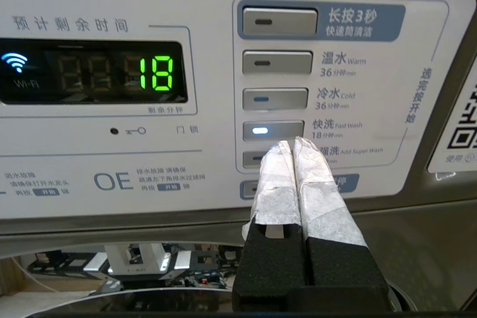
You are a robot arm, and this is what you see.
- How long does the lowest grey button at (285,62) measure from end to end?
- 2.9 cm
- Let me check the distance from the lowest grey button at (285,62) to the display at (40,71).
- 9.8 cm
